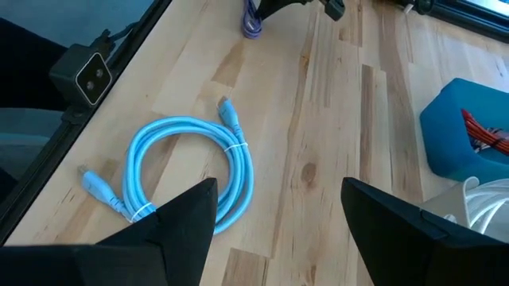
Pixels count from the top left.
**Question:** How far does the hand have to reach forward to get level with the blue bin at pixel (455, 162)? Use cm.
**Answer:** 18.6

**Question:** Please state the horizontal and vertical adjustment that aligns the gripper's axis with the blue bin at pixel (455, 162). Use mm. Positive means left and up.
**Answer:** [-226, -75]

